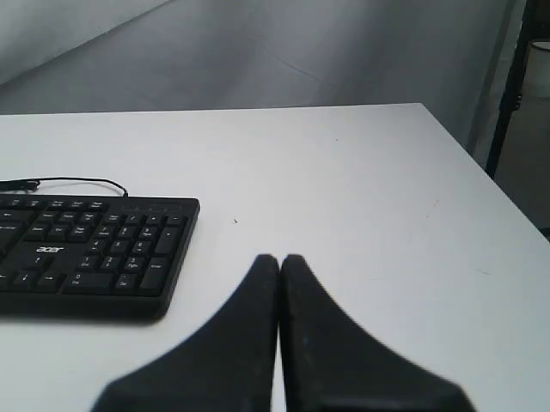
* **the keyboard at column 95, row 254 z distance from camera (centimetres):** 35.6
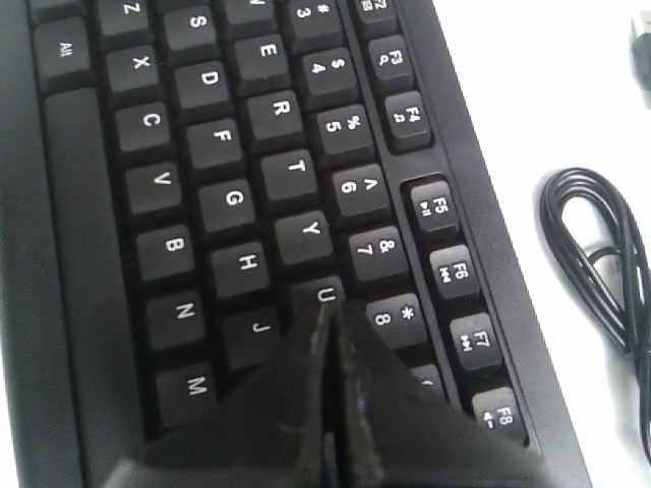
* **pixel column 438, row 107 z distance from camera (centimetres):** 15.1
